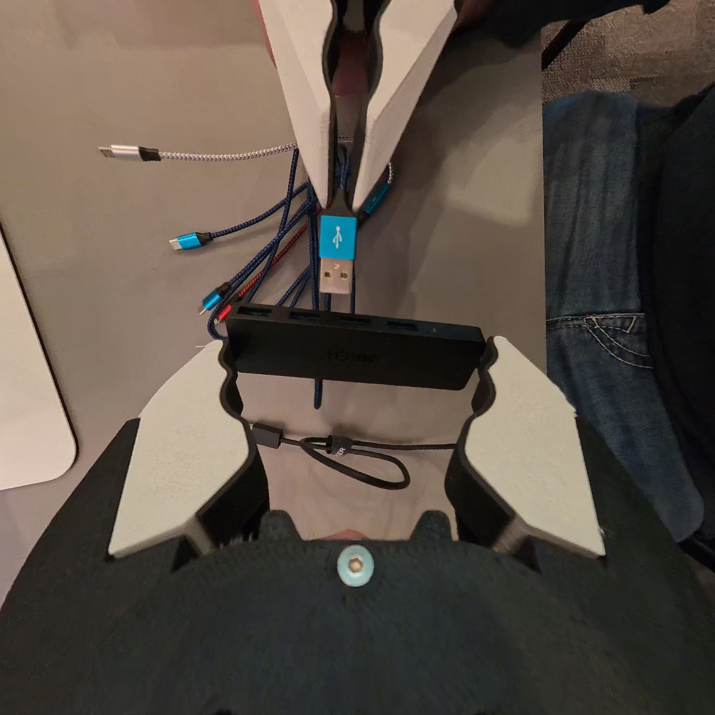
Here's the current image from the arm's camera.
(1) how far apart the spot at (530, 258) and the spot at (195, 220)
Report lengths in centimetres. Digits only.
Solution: 27.1
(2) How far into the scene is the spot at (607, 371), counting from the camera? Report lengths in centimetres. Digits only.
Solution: 28.2
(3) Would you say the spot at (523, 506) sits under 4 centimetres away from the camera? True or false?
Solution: False
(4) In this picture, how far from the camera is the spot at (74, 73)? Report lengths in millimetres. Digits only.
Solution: 207
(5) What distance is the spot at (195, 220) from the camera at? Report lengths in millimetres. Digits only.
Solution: 228
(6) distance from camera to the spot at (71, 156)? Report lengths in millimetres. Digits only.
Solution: 215
